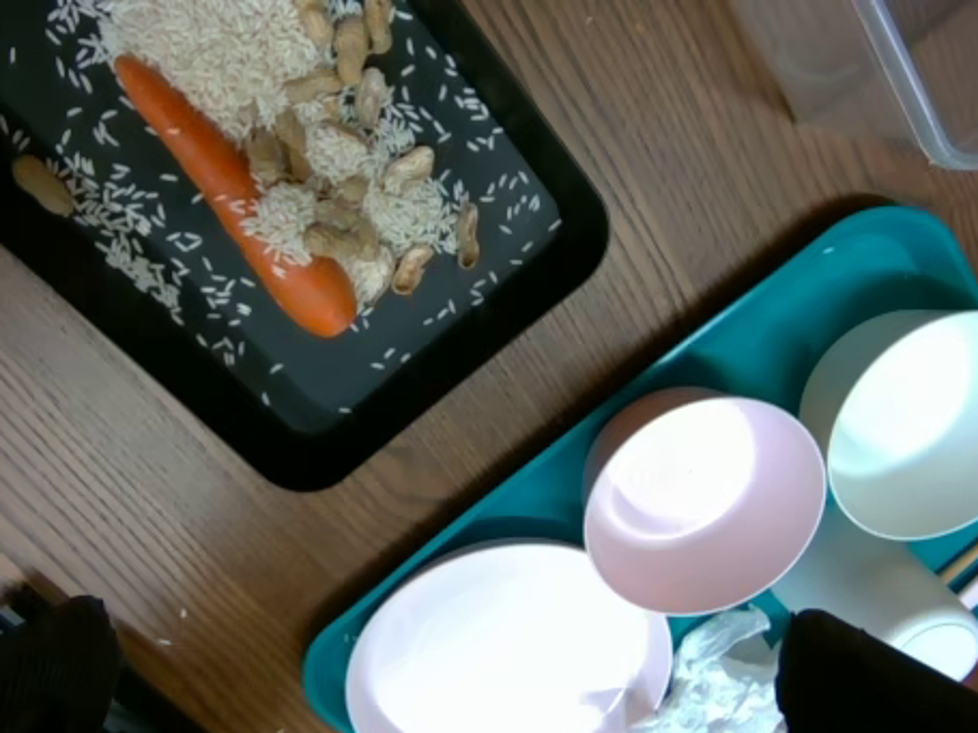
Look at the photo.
- How far ahead of the fingertips, along the gripper's axis, is the carrot in cm? Format: JSON
- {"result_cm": 20.8}
- Check: the bowl seen at 701,463 lies to the left of the end effector? Format: JSON
- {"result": false}
- For this frame, decide whether the end effector is aligned with the carrot to within 3 centimetres. Format: JSON
- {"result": false}
